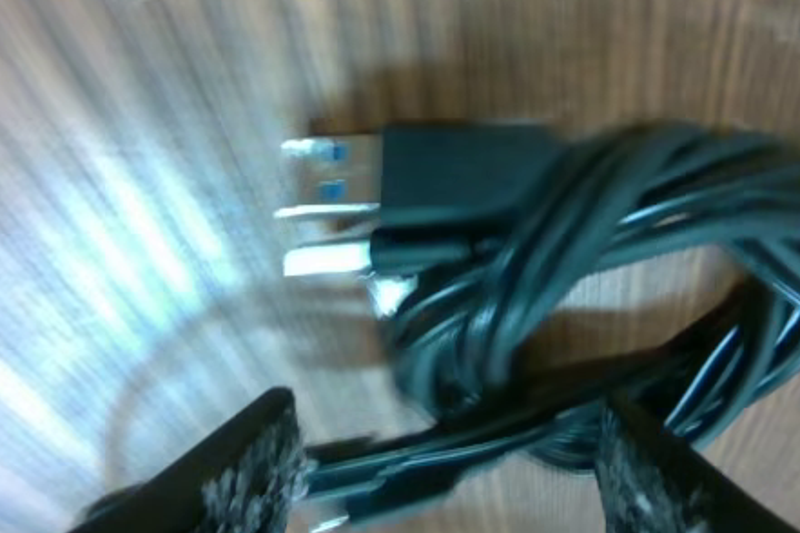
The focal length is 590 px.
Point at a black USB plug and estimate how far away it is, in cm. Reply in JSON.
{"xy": [439, 178], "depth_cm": 8.8}
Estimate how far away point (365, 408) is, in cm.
14.0
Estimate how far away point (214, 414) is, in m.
0.13
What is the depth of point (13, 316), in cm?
10.7
